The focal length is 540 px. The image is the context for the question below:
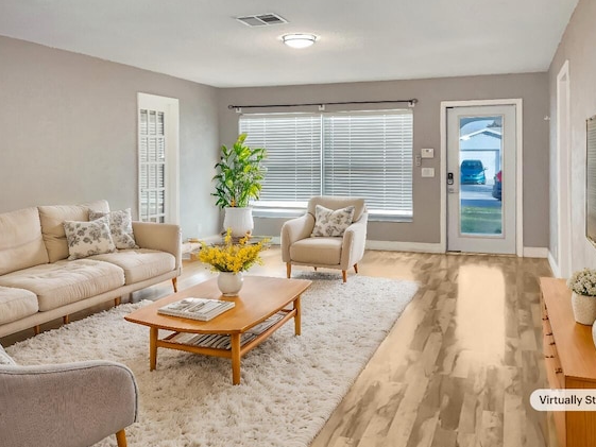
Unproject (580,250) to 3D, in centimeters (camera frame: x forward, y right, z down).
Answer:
(375, 201, 19)

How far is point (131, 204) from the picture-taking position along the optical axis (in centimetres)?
658

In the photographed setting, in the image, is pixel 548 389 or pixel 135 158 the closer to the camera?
pixel 548 389

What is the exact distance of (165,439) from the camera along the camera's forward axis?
2.48 m

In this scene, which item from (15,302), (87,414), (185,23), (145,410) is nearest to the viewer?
(87,414)

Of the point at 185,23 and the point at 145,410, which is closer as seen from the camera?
the point at 145,410

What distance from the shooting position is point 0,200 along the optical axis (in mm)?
4920

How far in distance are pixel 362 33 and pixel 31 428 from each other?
406 cm

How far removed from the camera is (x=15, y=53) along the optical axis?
4.99 meters

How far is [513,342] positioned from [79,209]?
158 inches

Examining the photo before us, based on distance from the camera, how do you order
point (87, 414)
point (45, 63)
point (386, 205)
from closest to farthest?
point (87, 414) → point (45, 63) → point (386, 205)

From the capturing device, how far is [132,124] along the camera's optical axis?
6514mm

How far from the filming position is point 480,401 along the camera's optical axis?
2.82 m

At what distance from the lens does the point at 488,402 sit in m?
2.81

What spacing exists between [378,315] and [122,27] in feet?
10.7

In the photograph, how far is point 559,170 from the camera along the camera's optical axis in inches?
205

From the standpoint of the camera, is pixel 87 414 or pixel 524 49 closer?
pixel 87 414

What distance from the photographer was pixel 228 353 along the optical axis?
10.3 ft

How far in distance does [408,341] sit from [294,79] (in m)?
4.74

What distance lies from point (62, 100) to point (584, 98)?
4788 mm

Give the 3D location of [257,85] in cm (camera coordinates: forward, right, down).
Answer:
(814, -61, -210)

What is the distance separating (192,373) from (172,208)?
447 centimetres

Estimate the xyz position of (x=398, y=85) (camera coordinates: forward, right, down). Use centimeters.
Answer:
(751, 143, -195)
